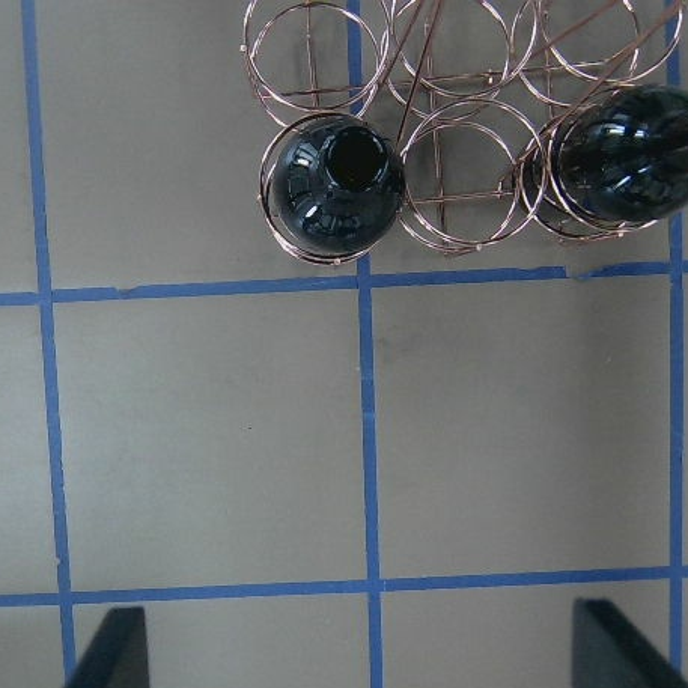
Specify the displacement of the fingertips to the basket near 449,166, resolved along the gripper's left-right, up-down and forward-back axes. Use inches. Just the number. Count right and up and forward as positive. (3.8, 6.7, 14.9)
